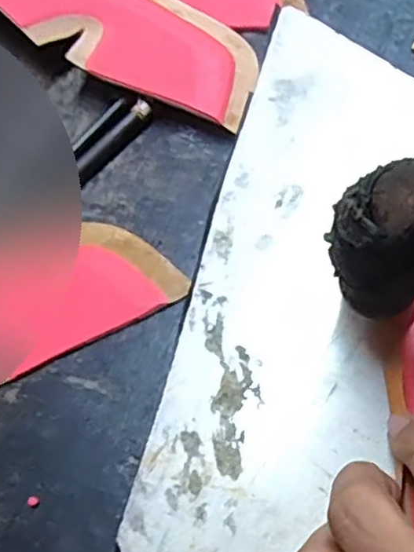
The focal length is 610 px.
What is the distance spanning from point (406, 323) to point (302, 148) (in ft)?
0.323

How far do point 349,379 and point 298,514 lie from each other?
56mm

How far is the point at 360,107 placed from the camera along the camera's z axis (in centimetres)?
29.3

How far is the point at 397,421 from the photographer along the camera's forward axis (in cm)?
20.7

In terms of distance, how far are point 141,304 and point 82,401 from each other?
0.050 meters

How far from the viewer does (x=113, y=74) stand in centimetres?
33.6

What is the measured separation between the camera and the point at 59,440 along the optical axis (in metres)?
0.265

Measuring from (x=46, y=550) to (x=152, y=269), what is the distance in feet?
0.418

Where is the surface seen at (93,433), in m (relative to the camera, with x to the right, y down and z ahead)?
(-0.046, 0.068, 0.263)

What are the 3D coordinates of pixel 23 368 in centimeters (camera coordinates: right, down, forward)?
(-7.8, 4.3, 28.4)

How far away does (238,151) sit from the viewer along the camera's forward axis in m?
0.292

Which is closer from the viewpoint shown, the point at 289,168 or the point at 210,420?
the point at 210,420

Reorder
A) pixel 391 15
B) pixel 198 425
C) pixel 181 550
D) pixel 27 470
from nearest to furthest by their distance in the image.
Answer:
1. pixel 181 550
2. pixel 198 425
3. pixel 27 470
4. pixel 391 15

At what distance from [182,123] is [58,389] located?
14.7 cm

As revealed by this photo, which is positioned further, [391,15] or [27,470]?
[391,15]

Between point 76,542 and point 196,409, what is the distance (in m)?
0.072

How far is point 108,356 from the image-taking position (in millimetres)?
279

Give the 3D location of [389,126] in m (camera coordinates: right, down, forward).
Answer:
(0.084, -0.067, 0.285)

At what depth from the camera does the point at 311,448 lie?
8.66 inches

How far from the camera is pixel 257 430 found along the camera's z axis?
0.228m

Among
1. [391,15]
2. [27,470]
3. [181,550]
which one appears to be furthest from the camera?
[391,15]

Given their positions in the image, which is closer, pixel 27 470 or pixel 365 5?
pixel 27 470

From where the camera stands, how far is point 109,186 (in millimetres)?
324
